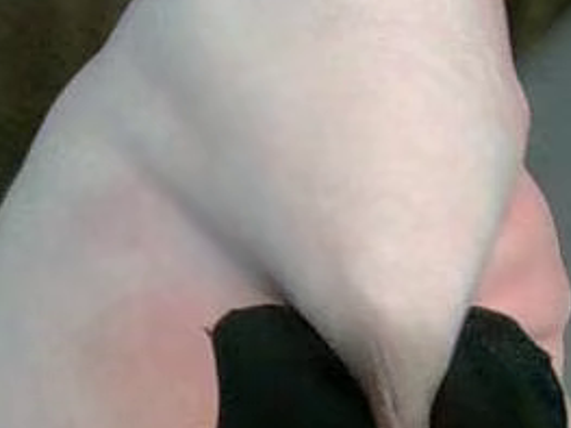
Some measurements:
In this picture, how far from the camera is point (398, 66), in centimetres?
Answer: 9.3cm
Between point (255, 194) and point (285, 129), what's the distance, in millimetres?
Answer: 8mm
